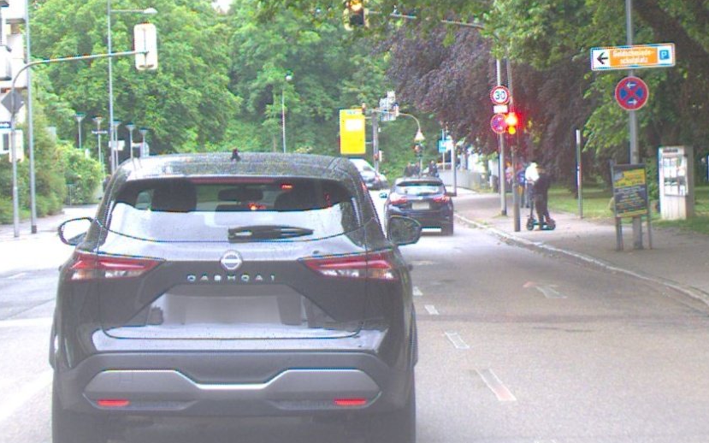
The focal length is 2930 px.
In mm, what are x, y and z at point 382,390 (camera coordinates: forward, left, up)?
(13629, -131, -780)

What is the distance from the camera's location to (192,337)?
534 inches

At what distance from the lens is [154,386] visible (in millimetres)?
13613

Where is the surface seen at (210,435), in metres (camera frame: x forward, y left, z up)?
(13.75, 0.67, -1.00)

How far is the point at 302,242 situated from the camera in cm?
1369

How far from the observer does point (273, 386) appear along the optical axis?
44.6ft

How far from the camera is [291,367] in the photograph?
1365 centimetres

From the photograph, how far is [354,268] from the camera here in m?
13.7

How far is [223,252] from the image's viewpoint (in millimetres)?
13680

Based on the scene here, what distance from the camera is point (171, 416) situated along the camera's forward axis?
13638mm

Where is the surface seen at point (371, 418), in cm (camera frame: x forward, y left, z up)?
(1371, -8, -91)

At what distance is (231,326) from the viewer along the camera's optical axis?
13.6 metres
